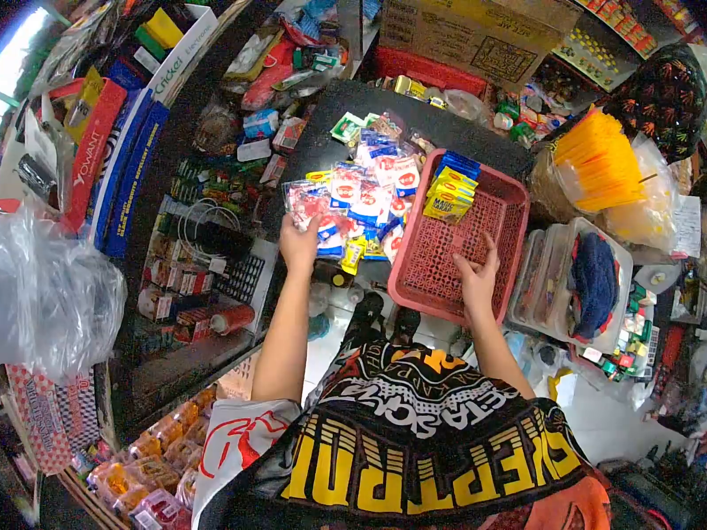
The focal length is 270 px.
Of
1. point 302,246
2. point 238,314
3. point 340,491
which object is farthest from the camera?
point 238,314

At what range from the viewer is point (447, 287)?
0.492 metres

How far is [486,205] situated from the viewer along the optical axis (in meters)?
0.497

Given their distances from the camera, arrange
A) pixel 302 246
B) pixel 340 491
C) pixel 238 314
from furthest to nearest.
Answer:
pixel 238 314 > pixel 302 246 > pixel 340 491

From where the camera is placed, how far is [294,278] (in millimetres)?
383

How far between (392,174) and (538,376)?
107.7 centimetres

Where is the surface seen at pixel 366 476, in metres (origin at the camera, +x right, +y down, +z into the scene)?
(0.008, 0.146, 0.145)

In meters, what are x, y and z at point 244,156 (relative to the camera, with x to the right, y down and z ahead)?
(-0.263, -0.263, 0.583)

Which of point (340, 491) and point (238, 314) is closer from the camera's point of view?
point (340, 491)

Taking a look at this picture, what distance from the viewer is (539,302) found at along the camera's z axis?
1.168ft

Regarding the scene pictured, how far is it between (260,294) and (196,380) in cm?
29.0

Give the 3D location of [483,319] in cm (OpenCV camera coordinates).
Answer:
(18.3, 7.7, 34.9)

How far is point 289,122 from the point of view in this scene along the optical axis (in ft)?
1.833

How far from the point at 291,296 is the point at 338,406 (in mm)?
200

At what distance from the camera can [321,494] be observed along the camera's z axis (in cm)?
13.1

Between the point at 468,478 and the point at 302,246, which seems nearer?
the point at 468,478

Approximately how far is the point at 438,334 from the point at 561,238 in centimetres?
89.4

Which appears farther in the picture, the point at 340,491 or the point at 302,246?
the point at 302,246

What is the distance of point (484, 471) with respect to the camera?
0.135 metres

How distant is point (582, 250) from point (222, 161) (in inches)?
31.64

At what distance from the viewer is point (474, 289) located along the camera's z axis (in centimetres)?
36.2

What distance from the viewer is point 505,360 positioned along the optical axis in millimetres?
322

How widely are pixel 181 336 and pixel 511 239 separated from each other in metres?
0.696
